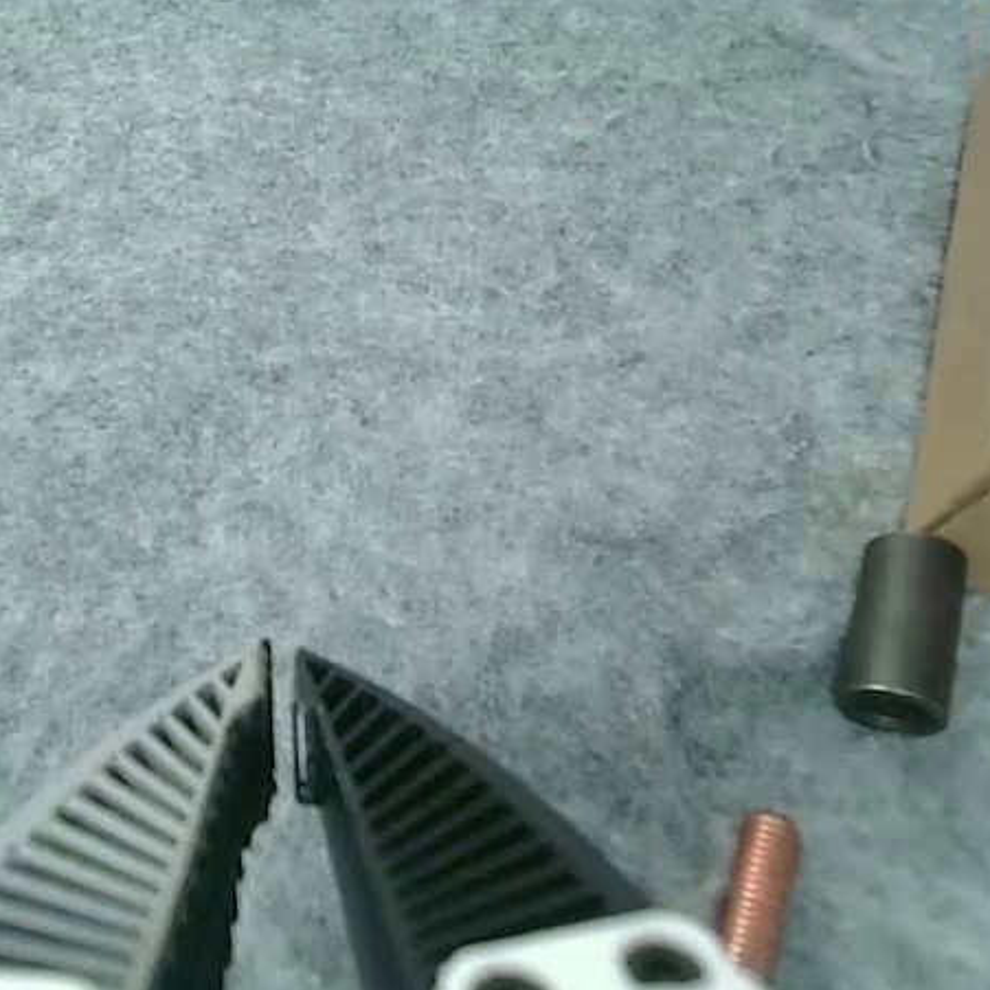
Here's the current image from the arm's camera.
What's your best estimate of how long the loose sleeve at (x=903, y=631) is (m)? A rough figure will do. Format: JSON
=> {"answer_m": 0.04}
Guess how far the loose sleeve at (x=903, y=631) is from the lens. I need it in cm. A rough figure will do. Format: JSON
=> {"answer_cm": 18}
